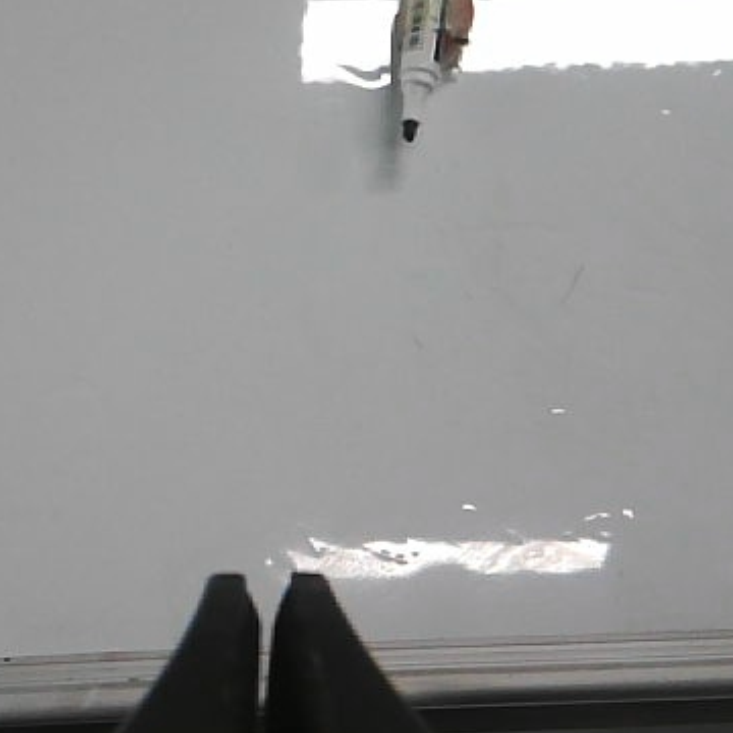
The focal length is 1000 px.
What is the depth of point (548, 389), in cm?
35.8
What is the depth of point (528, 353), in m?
0.361
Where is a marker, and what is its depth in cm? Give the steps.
Pixel: (434, 19)
Edge pixels: (396, 27), (469, 27)
Span in pixels = 469 - 396 = 73 px
True span ≈ 2.9 cm
Distance from the camera = focal length · true span / span in pixels = 1000 · 2.9 / 73 = 39.7 cm
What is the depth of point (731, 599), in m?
0.341
